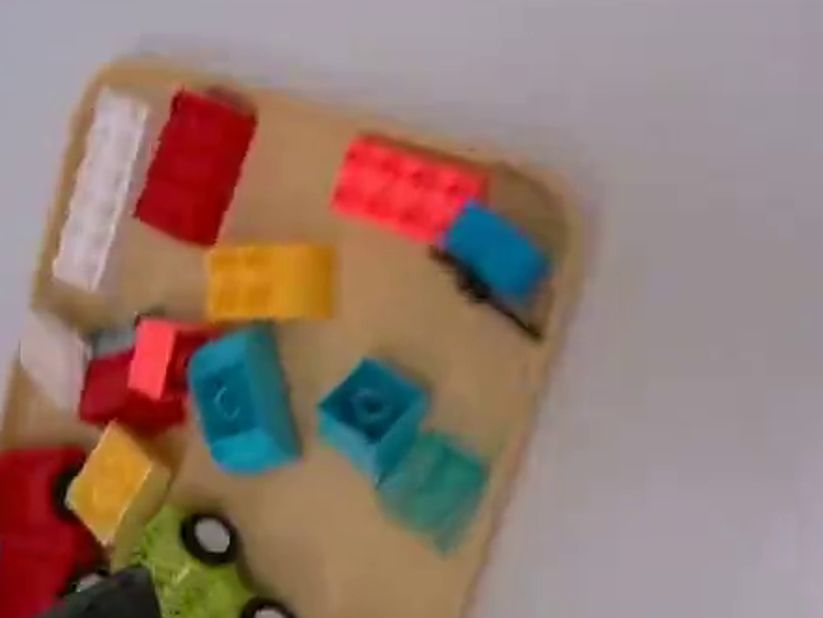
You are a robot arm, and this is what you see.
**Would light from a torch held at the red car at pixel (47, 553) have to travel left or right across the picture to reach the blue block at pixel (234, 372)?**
right

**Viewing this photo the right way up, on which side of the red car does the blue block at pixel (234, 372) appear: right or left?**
right

